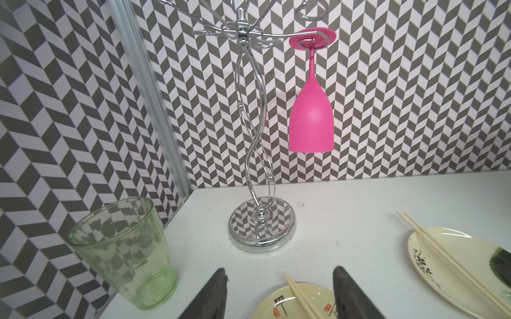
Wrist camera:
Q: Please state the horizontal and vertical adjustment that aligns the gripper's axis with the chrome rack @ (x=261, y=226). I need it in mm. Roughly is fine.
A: 21 millimetres left, 176 millimetres down
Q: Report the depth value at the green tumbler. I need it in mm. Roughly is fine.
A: 203 millimetres
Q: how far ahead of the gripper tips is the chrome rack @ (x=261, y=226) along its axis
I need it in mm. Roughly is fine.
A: 224 millimetres
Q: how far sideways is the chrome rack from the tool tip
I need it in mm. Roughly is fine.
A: 21 millimetres left
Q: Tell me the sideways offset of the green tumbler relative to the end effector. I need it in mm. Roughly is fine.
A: 167 millimetres left
